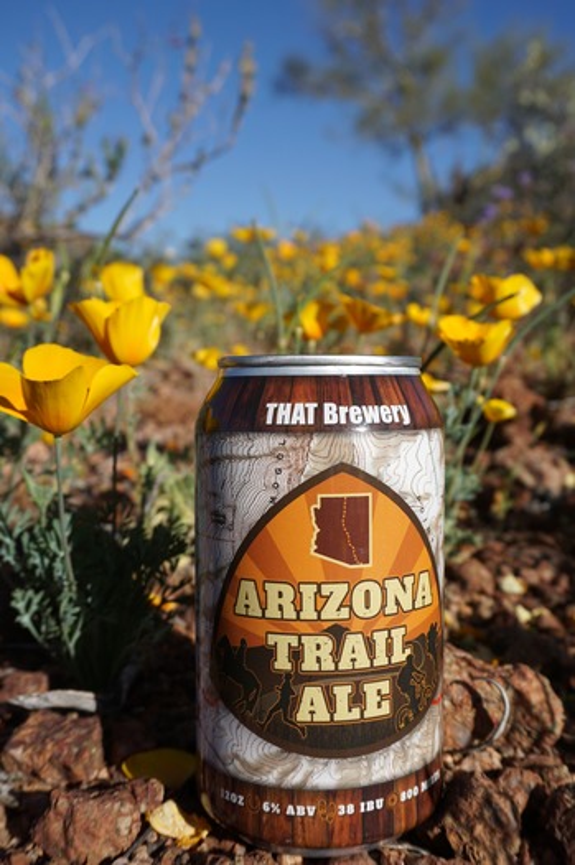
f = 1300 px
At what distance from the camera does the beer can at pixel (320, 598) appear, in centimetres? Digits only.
33.0
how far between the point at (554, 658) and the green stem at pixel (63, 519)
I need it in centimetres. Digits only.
17.5
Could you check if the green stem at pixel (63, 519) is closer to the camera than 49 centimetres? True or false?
true
